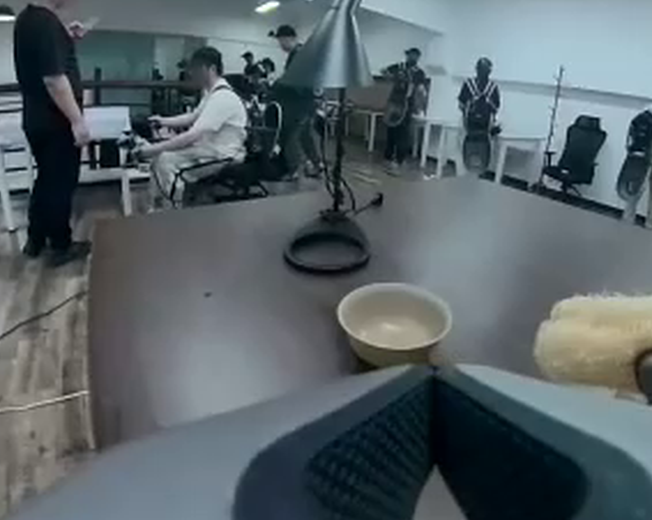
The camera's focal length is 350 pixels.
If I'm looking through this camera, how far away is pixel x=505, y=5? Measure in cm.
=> about 318 centimeters
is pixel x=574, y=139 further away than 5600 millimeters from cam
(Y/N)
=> N
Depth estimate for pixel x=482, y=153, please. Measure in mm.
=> about 3145 millimeters
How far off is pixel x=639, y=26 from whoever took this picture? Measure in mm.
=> about 2010 millimeters
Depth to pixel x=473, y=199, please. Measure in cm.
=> about 91 centimeters
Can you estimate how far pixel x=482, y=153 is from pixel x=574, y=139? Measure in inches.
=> about 41 inches
